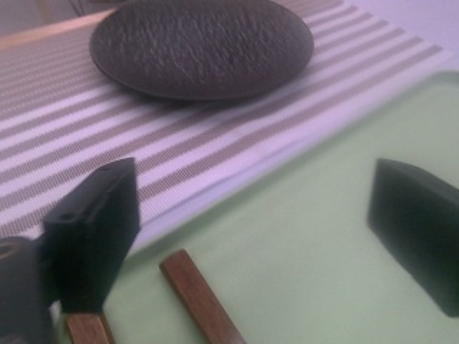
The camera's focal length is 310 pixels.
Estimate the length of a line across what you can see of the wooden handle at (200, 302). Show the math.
Actual size ≈ 1.4 cm
Endpoints: (188, 311), (214, 294)
Apparent size = √((214 - 188)² + (311 - 294)²) = 31 px
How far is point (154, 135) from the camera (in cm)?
23.4
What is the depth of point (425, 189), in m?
0.076
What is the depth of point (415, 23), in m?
0.370
